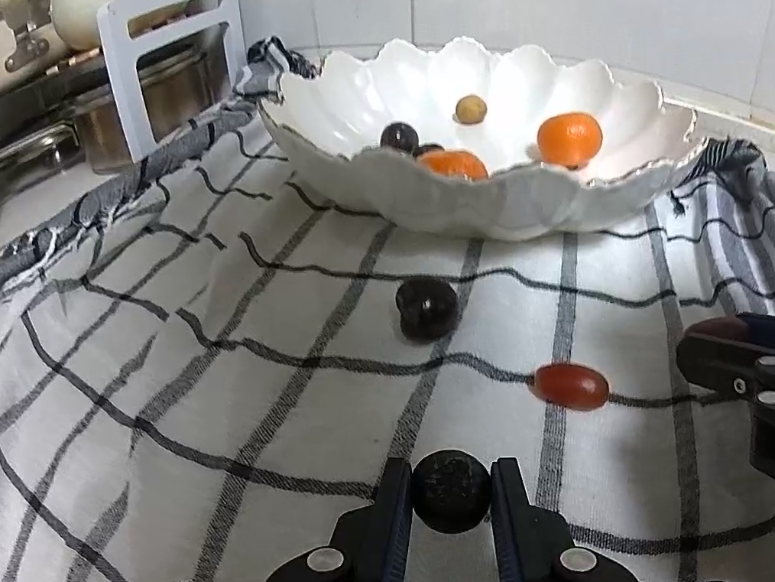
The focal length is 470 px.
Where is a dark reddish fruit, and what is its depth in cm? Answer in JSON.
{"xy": [568, 385], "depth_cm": 17.7}
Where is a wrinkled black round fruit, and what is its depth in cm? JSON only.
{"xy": [449, 486], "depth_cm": 10.8}
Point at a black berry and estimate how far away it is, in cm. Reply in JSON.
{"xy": [398, 137], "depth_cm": 29.8}
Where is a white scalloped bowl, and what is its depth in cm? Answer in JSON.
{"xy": [330, 119], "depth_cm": 30.5}
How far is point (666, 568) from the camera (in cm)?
13.6
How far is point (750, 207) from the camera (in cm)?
27.6
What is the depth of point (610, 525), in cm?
14.8
